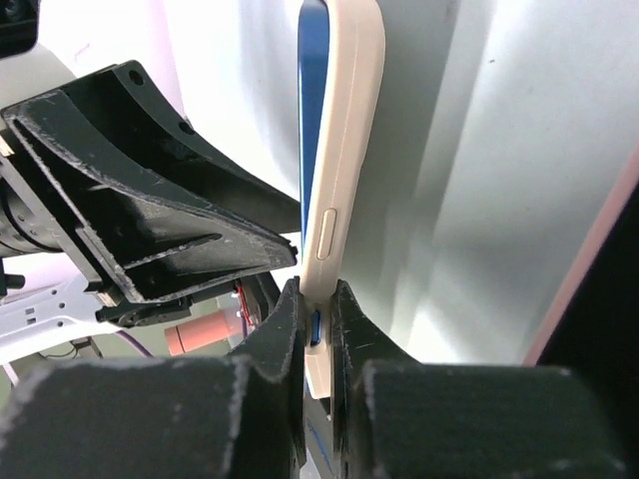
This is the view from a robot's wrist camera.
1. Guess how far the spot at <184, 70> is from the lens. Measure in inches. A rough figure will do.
19 inches
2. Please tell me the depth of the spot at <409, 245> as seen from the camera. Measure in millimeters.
141 millimeters
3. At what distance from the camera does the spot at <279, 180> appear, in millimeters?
265 millimeters
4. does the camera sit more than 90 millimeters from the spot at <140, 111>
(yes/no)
yes
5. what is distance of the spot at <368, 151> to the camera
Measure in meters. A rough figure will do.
0.15 meters
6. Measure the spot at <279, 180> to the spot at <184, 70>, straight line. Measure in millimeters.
325 millimeters
